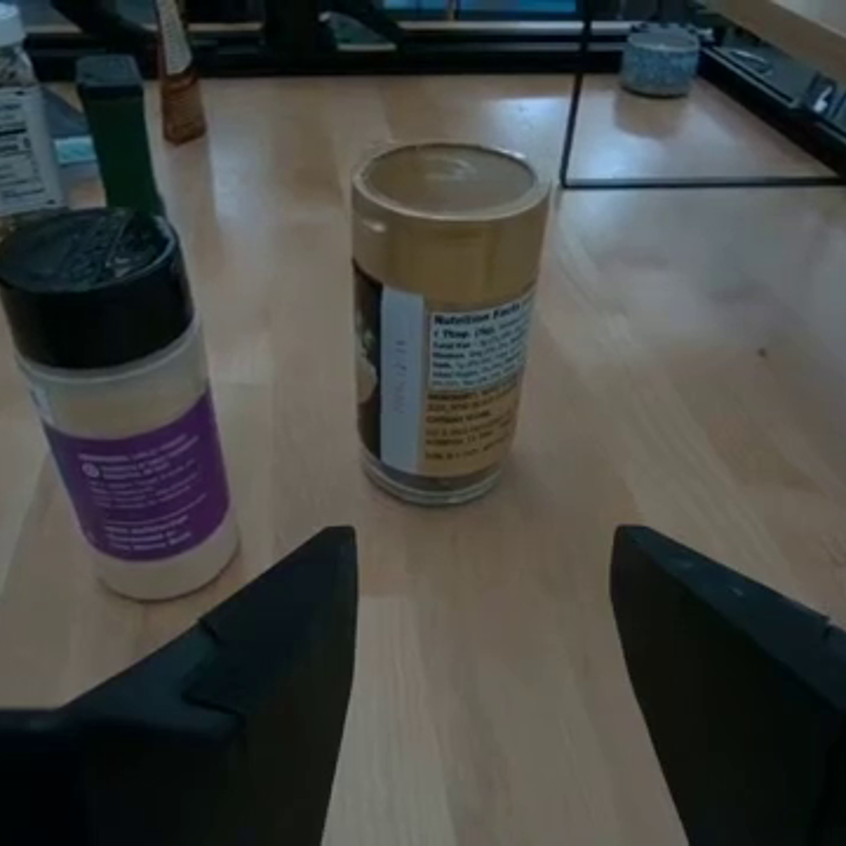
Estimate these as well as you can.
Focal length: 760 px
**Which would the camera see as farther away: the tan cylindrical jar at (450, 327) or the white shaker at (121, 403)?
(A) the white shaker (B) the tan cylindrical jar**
(B) the tan cylindrical jar

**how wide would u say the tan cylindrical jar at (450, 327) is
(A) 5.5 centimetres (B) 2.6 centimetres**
(A) 5.5 centimetres

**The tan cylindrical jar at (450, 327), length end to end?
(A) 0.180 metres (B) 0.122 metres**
(B) 0.122 metres

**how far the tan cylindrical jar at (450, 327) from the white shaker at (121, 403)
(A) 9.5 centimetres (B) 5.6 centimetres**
(A) 9.5 centimetres

